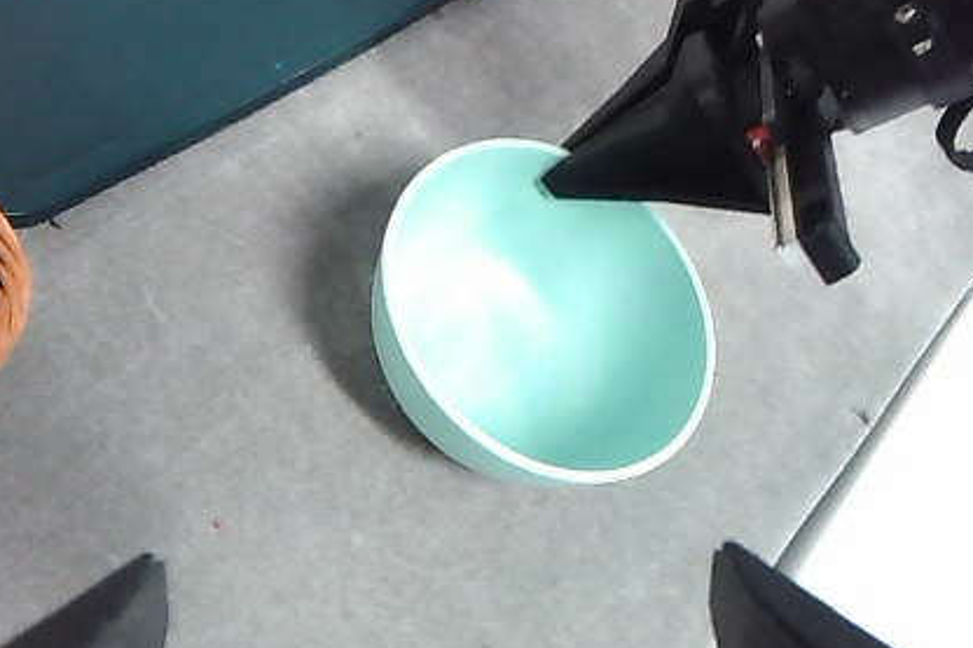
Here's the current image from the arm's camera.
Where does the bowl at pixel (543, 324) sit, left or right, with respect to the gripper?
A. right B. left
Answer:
A. right
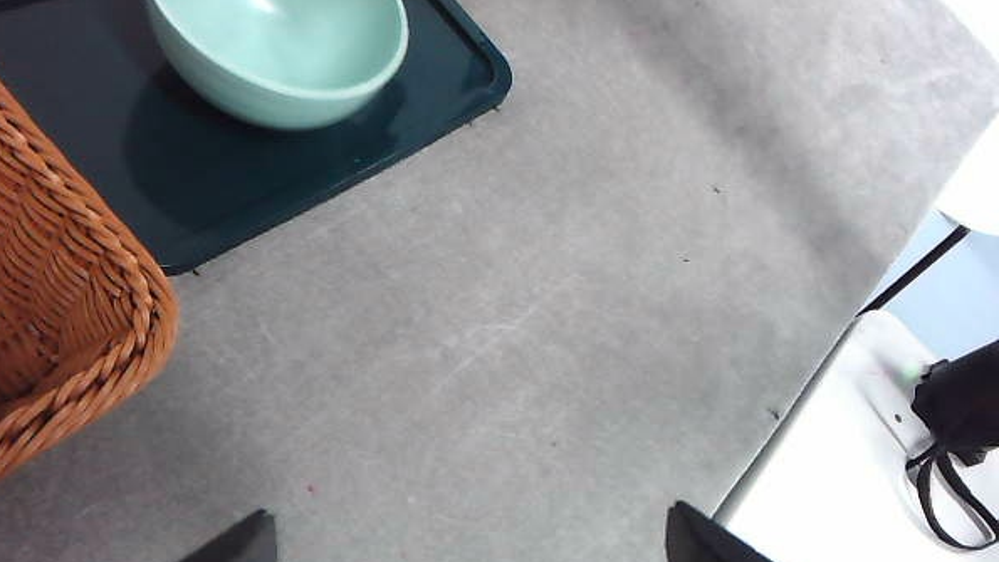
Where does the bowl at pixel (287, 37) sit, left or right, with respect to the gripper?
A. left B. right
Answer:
A. left
